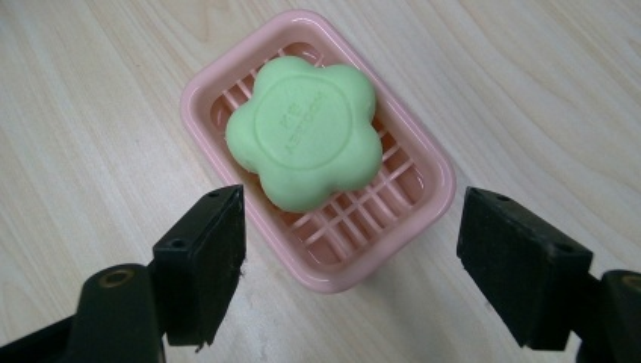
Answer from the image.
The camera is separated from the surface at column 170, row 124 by 0.189 meters.
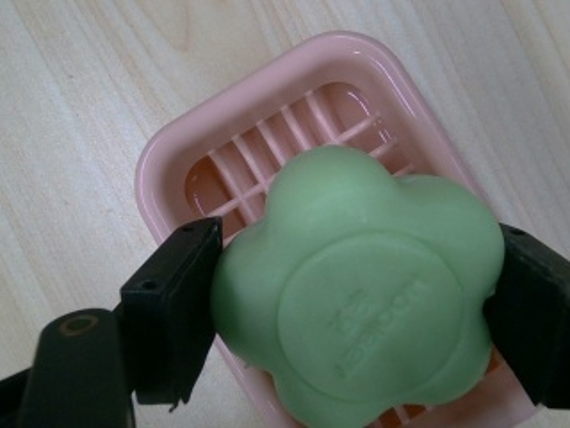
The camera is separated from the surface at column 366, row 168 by 0.073 meters.
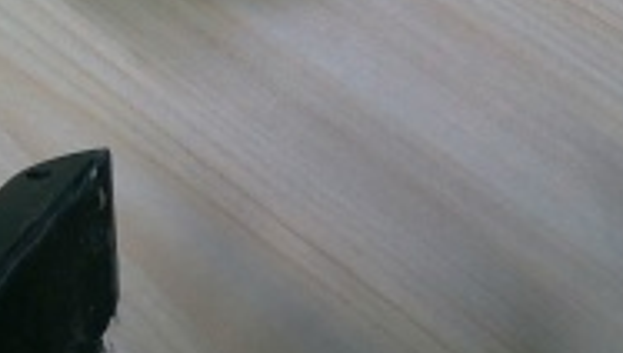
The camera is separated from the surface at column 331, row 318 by 0.129 meters.
